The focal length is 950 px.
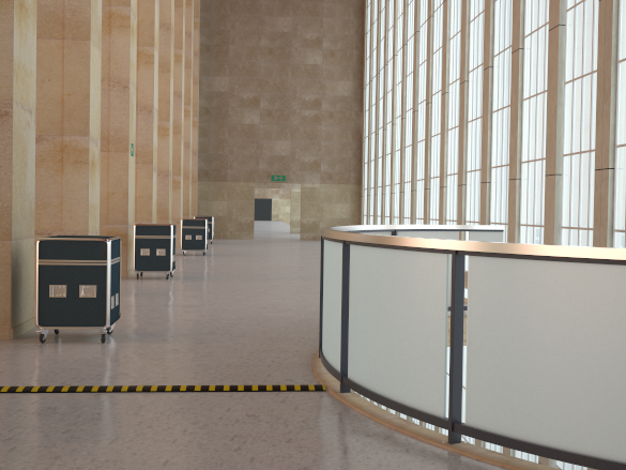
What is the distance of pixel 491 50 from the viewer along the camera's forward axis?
2841 cm

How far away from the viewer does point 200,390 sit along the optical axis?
10.4 meters

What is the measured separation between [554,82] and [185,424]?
15861 mm

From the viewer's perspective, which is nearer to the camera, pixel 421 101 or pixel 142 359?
pixel 142 359

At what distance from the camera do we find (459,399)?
8.07 meters

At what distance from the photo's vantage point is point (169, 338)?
14.6m

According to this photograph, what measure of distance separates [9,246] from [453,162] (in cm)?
2219

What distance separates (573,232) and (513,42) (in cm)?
707

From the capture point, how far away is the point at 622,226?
18.2 metres

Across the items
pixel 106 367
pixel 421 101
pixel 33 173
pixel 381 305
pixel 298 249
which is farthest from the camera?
pixel 298 249

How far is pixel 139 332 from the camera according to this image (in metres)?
15.3

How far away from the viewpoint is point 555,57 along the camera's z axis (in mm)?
22055

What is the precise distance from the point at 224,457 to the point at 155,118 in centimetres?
2811

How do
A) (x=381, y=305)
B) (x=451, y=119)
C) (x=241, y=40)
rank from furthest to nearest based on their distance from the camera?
(x=241, y=40)
(x=451, y=119)
(x=381, y=305)

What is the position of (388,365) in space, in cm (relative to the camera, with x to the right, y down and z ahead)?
(73, 125, 906)

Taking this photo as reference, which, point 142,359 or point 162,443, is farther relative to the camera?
point 142,359

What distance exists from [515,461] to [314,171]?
54.8 metres

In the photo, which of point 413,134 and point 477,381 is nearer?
point 477,381

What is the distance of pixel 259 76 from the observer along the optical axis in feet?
202

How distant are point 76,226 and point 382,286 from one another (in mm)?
13062

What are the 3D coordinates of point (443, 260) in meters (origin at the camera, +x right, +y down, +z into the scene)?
(1.14, 0.22, 8.21)

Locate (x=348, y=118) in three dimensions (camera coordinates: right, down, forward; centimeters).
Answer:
(233, -764, 6202)

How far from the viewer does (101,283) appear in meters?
14.0
